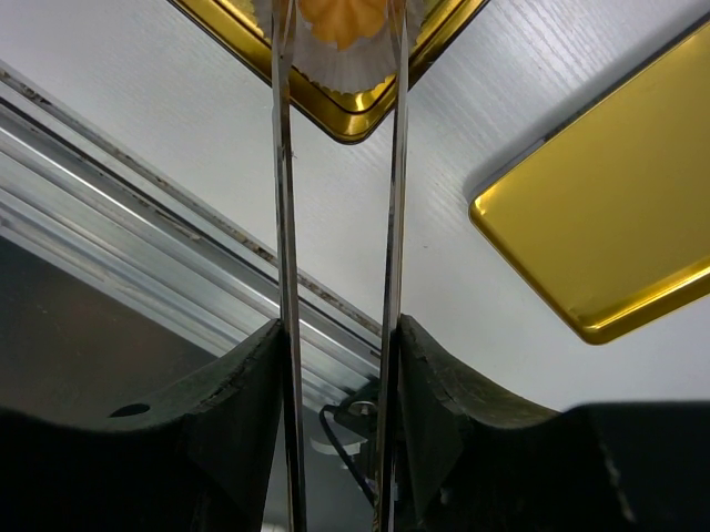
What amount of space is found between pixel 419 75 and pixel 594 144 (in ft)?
0.414

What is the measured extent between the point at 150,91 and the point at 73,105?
0.178ft

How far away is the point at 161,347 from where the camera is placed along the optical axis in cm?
39.6

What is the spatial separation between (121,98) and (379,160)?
165 mm

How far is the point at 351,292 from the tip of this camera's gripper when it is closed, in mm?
198

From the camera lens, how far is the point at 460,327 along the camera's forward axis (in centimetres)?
36.1

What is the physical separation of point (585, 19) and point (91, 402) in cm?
52.1

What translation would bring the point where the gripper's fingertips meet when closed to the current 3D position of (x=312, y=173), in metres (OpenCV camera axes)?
(-0.024, -0.082, 0.140)

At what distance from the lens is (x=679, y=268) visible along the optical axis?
12.32 inches

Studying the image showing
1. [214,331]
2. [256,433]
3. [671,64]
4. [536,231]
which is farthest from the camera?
[214,331]

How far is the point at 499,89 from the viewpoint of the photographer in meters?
0.250

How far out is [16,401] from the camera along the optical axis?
0.438m

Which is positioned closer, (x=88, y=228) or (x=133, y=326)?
(x=88, y=228)

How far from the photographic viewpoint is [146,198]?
12.44 inches

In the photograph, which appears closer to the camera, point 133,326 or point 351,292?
point 351,292

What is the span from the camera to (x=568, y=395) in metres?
0.401

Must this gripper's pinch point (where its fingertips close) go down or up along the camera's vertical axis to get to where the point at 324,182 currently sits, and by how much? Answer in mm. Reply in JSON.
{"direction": "up", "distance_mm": 77}

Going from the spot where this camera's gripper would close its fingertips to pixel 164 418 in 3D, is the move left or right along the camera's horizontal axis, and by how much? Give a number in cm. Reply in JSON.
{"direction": "left", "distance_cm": 2.4}

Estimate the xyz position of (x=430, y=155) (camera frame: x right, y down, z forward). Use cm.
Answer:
(4.6, -7.2, 27.6)

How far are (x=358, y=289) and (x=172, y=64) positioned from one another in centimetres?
19.6

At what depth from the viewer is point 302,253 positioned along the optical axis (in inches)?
12.93

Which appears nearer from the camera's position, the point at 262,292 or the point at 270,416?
the point at 270,416

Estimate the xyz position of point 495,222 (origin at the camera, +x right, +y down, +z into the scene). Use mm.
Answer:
(95, -32, 300)

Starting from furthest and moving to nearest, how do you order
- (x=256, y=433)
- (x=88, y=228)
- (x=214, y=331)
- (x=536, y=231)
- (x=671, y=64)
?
(x=214, y=331)
(x=88, y=228)
(x=536, y=231)
(x=671, y=64)
(x=256, y=433)

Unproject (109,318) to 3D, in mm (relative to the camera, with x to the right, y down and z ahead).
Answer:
(-216, 43, 379)

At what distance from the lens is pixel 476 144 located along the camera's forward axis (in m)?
0.270
